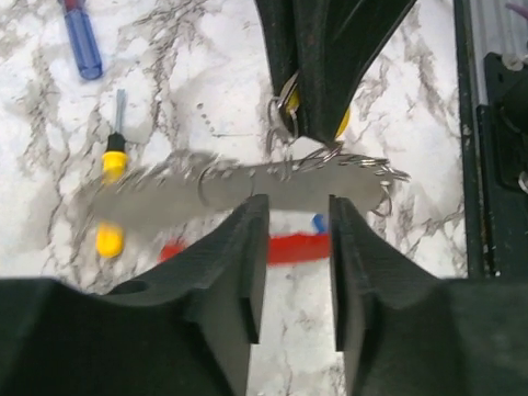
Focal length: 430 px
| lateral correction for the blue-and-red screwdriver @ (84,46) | left |
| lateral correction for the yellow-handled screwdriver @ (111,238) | left |
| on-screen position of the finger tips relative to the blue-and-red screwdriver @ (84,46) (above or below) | below |
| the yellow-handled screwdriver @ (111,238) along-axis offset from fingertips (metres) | 0.070 |
